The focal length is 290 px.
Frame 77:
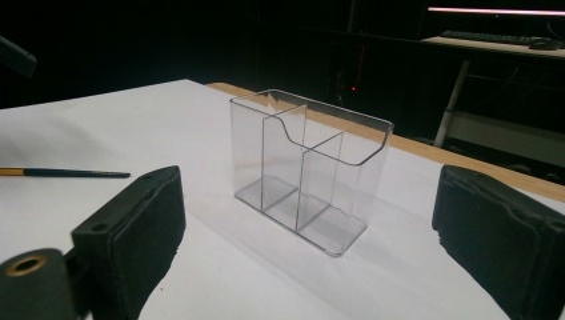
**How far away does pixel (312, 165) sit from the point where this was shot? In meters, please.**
The distance between the lens and pixel (312, 165) is 0.213 meters.

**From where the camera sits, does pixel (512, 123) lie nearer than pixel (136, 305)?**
no

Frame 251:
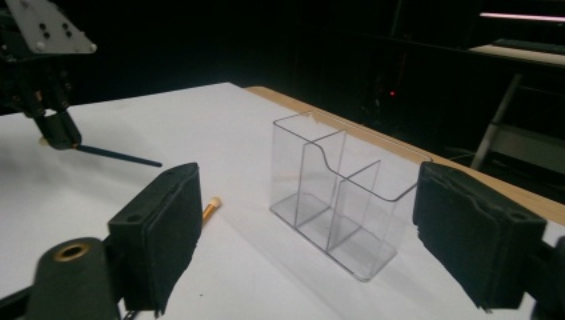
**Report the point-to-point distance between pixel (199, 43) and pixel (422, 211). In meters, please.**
From pixel (199, 43) to pixel (422, 211) it is 1.268 meters.

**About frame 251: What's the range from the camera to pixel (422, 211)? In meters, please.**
Measured from the camera, pixel (422, 211) is 0.093 meters away.

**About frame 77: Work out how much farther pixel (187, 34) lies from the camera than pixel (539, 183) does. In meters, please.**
Seen from the camera, pixel (187, 34) lies further off than pixel (539, 183) by about 0.852 meters.

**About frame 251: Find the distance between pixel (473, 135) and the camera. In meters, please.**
Looking through the camera, pixel (473, 135) is about 1.863 meters away.

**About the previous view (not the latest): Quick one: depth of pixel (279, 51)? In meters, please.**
The distance between the lens and pixel (279, 51) is 1.635 meters.

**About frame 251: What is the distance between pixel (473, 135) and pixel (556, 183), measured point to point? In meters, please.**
In the real scene, pixel (473, 135) and pixel (556, 183) are separated by 0.489 meters, point to point.

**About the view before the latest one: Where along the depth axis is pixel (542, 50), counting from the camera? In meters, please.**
The distance from the camera to pixel (542, 50) is 1.010 meters.

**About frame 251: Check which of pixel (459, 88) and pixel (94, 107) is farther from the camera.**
As for pixel (459, 88) and pixel (94, 107), the farther away is pixel (459, 88).

